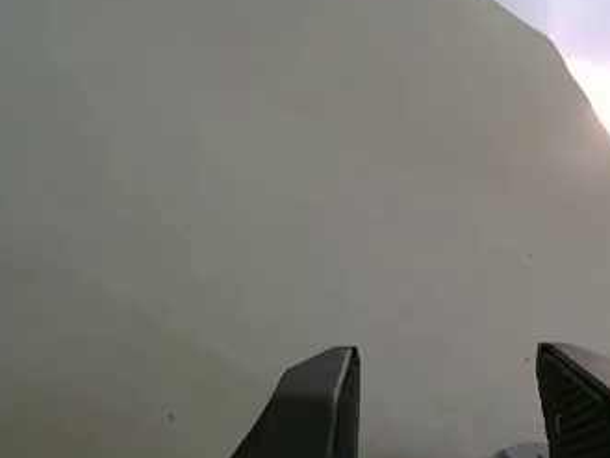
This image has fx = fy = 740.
range the surface at x=445, y=334 to the surface at x=308, y=332 ... 0.073 metres
measured distance the surface at x=99, y=288 to the surface at x=423, y=238 ... 0.165 metres
closer to viewer the surface at x=308, y=332 vs the surface at x=99, y=288 ... the surface at x=99, y=288
the surface at x=445, y=334 or the surface at x=279, y=293 farther away ... the surface at x=445, y=334
the surface at x=423, y=238 distance from lens ... 0.311 metres
less depth (the surface at x=165, y=347 vs the surface at x=245, y=442) ... the surface at x=245, y=442
